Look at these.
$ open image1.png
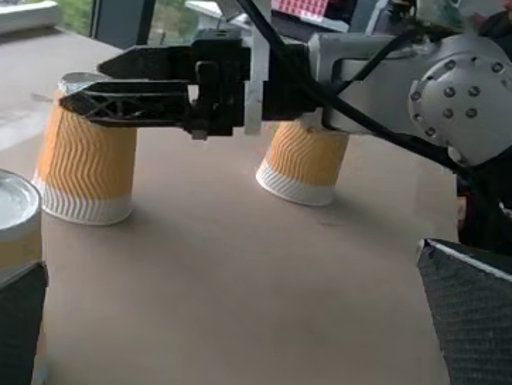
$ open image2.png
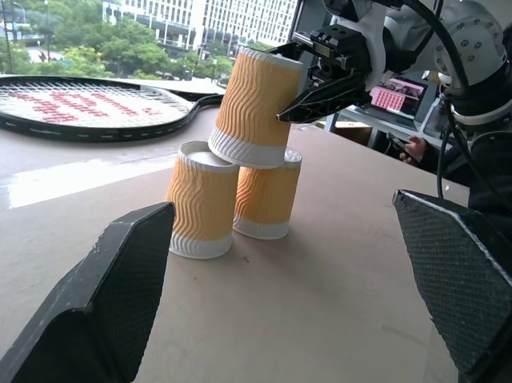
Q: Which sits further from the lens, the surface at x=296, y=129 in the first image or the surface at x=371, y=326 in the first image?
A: surface at x=296, y=129 in the first image
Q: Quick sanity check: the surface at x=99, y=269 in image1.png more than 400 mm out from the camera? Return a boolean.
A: false
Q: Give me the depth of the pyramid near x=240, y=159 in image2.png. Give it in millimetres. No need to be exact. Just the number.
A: 263
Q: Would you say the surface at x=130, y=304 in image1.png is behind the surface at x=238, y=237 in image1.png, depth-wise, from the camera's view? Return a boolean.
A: false
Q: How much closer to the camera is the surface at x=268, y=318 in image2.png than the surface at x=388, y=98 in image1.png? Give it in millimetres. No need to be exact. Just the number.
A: 93
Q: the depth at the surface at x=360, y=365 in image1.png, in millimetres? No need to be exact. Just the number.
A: 314
